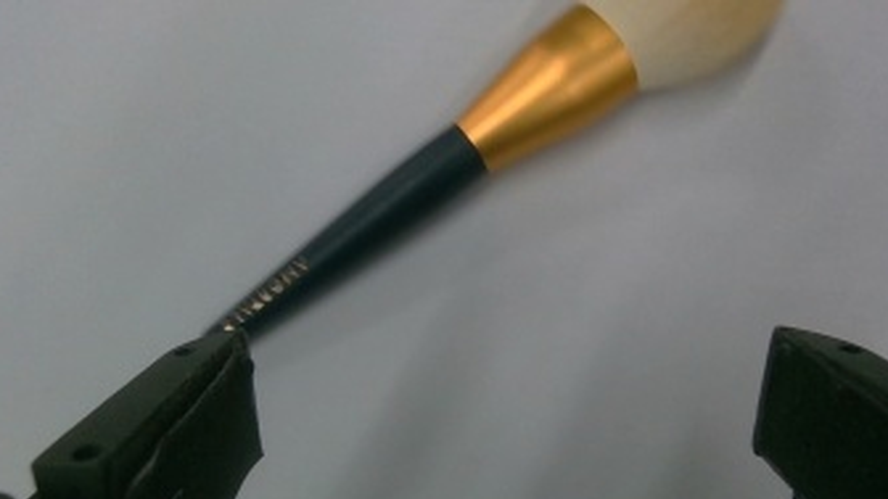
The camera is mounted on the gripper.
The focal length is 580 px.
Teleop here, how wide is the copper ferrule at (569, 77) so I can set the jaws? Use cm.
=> Maybe 2.4cm.
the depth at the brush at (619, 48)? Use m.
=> 0.146m from the camera.
